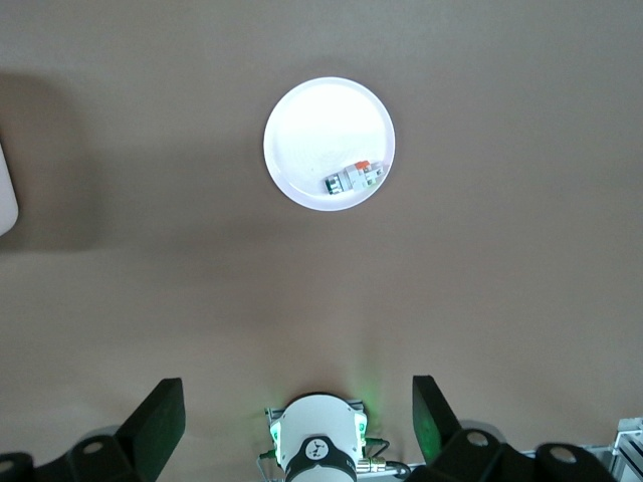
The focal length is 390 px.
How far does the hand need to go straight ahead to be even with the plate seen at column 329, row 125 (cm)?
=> About 40.7 centimetres.
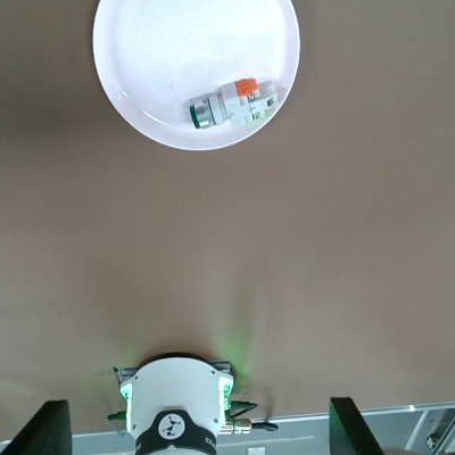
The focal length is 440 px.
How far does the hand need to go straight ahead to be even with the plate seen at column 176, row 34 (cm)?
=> About 25.9 centimetres.
